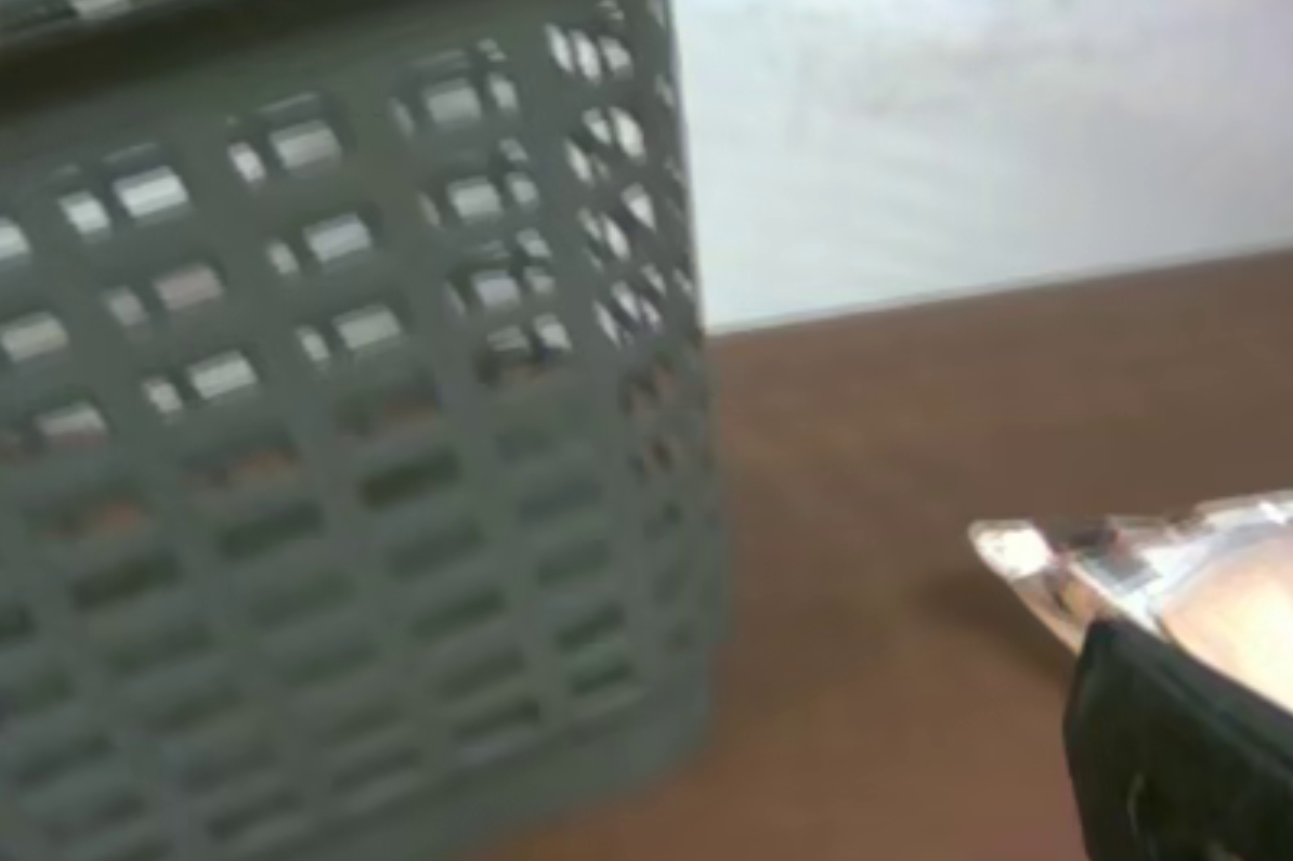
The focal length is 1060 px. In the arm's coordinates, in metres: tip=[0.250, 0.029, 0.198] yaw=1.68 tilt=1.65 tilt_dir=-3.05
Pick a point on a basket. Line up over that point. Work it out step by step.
Basket: pixel (151, 388)
Going straight down, the gripper lands: below the image
Error right in the image: about -0.089 m
Error up in the image: about 0.132 m
Image right, in the arm's axes = (cos(yaw), sin(yaw)) = (cos(1.68), sin(1.68)) = (-0.109, 0.994)
Image up, in the arm's axes = (-sin(yaw), cos(yaw)) = (-0.994, -0.109)
Move = error right * image right + error up * image up = -0.089 * (-0.109, 0.994) + 0.132 * (-0.994, -0.109) = (-0.122, -0.103) m
Target = tip + move = (0.250, 0.029) + (-0.122, -0.103) = (0.128, -0.074) m
Length of the move = sqrt((-0.122)^2 + (-0.103)^2) = 0.160 m
Lined up before the move (within 0.02 m)? 0.160 >= 0.02, so no
